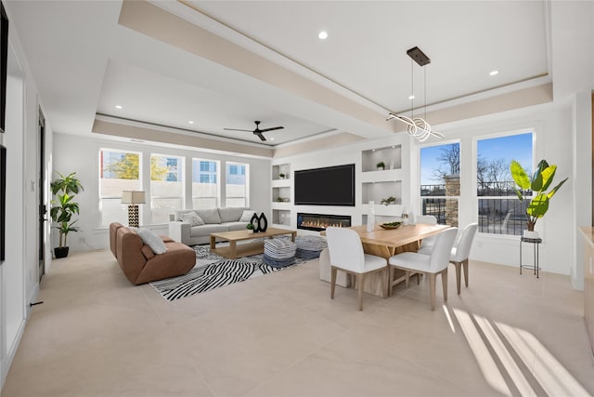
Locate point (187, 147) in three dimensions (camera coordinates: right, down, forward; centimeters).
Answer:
(-269, -125, 671)

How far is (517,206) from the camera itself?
183 inches

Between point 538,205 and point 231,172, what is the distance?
7.08 meters

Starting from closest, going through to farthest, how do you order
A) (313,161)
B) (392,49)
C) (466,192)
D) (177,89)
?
1. (392,49)
2. (177,89)
3. (466,192)
4. (313,161)

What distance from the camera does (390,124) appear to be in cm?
547

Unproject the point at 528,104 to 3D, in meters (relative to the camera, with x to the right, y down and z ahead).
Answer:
(3.31, -1.34, 3.92)

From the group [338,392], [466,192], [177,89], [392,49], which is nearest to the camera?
[338,392]

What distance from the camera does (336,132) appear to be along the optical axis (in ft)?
22.3

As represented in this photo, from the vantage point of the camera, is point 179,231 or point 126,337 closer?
point 126,337

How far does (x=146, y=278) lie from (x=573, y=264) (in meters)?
5.70

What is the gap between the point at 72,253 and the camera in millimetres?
5438

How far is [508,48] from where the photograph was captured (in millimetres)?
3059

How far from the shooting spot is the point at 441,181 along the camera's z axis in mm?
5469

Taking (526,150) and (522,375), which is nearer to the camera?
(522,375)

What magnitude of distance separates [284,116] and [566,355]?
510 centimetres

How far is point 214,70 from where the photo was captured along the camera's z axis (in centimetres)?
289

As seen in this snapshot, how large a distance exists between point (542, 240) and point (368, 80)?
3.61 metres

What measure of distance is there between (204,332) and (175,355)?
35 centimetres

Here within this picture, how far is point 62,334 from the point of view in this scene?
233 cm

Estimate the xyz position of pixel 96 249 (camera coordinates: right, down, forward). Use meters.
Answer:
(-4.23, 1.08, 5.78)

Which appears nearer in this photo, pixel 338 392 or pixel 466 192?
pixel 338 392

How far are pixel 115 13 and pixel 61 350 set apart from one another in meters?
2.57

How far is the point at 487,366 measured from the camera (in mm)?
1919
